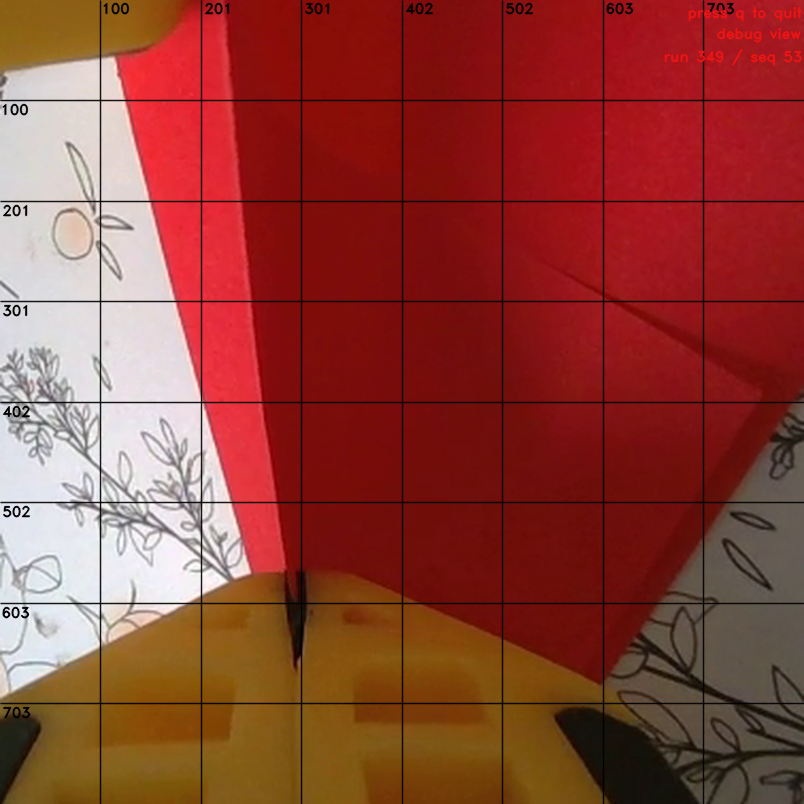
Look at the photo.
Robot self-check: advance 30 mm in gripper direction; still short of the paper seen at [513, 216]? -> nope
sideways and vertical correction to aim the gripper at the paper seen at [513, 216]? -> right by 23 mm; up by 42 mm
